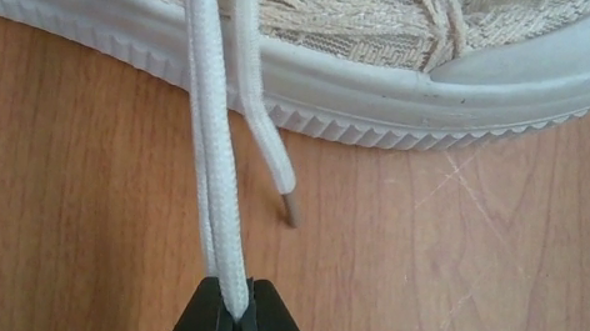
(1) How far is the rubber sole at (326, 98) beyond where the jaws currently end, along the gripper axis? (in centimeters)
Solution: 3.5
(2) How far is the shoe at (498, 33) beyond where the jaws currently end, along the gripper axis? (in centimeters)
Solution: 3.0
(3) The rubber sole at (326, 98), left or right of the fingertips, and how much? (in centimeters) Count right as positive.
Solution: 2.1
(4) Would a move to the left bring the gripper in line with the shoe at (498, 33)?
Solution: No.
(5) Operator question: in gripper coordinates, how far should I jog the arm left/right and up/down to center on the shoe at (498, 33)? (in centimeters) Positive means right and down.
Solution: [5.5, -4.7]
